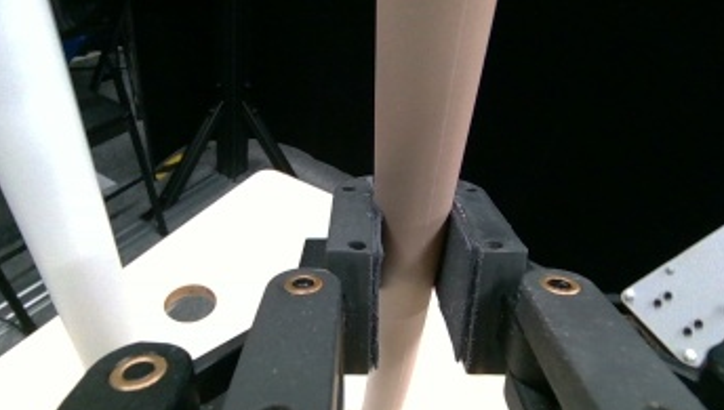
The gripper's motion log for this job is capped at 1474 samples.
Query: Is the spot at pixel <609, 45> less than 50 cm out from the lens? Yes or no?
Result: No
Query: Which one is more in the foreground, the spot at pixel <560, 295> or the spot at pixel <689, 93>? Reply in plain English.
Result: The spot at pixel <560, 295> is in front.
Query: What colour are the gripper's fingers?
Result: Black
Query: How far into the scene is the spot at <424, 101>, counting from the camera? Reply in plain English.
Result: Approximately 7.5 cm.
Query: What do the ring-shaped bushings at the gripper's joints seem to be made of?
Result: Brass or bronze-coloured metal
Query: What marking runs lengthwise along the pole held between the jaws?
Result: A thin, faint line
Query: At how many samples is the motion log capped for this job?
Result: 1474 samples
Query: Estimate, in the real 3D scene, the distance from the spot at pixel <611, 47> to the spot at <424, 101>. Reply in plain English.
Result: Straight line: 116.1 cm.
